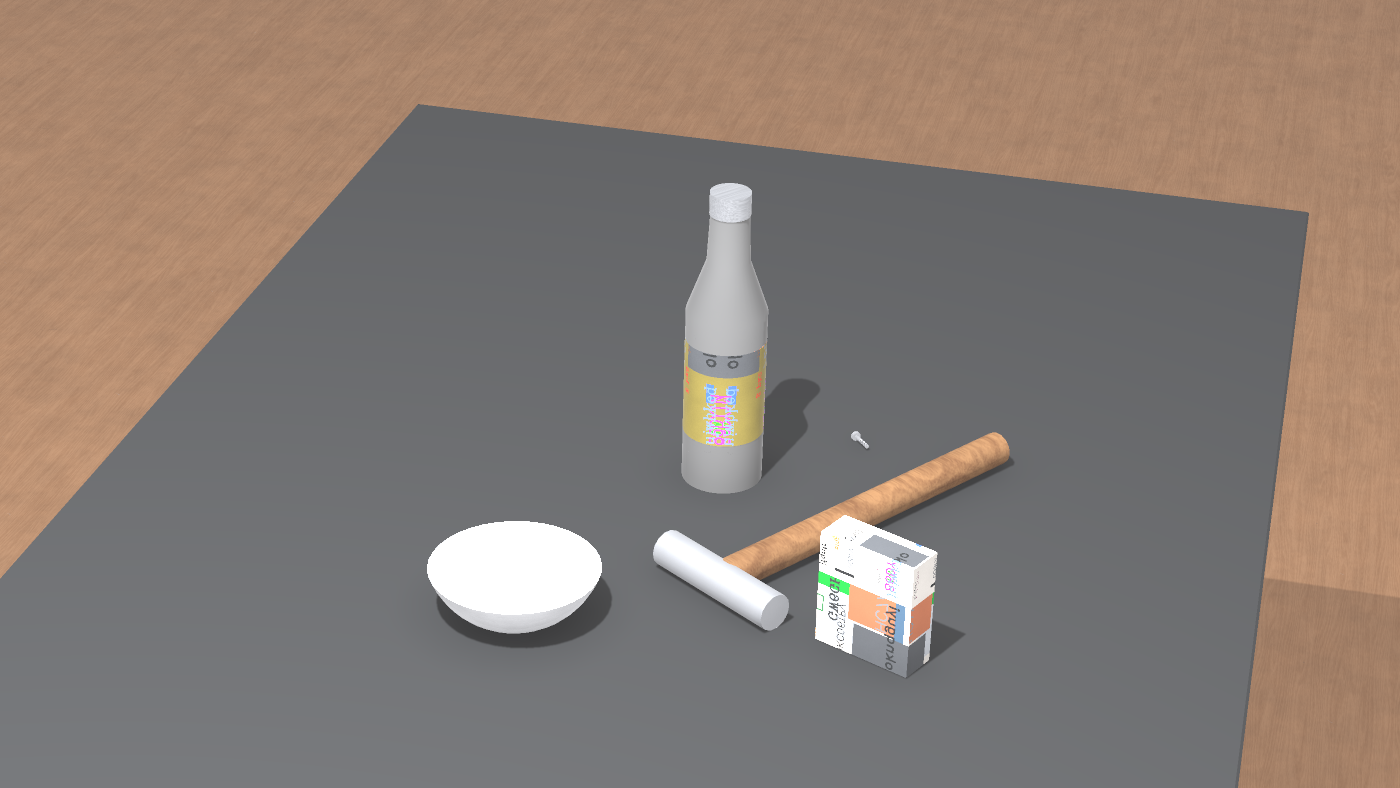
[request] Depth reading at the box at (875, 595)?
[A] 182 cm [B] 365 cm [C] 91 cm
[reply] A
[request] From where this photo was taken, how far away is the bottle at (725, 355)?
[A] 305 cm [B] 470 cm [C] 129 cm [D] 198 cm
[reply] D
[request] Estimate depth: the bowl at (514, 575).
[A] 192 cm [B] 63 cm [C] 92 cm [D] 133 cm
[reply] A
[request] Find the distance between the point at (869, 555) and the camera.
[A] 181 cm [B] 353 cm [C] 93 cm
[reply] A
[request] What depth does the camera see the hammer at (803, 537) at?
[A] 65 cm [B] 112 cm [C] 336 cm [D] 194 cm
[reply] D
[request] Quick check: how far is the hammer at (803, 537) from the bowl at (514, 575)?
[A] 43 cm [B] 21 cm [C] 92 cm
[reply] B
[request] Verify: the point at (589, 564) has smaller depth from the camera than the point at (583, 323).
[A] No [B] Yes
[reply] B
